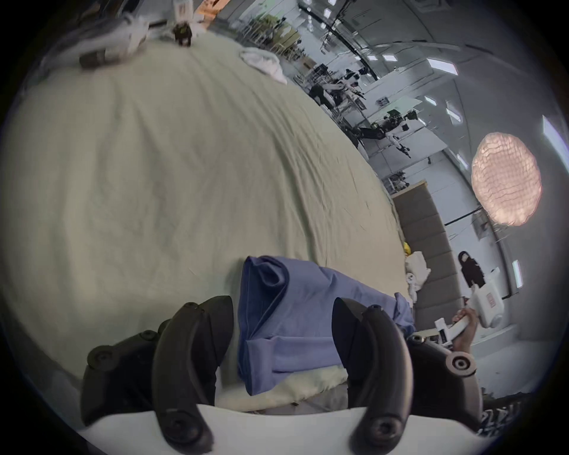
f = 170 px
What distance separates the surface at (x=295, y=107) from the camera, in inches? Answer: It's about 17.4 inches away.
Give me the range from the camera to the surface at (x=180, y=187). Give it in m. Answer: Estimated at 0.132 metres.
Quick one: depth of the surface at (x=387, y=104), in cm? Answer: Its depth is about 363.5 centimetres.
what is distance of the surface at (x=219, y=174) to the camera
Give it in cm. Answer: The depth is 16.7 centimetres.
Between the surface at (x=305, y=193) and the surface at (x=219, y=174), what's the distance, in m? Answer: About 0.150 metres.
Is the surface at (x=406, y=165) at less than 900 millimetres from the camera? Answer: No.
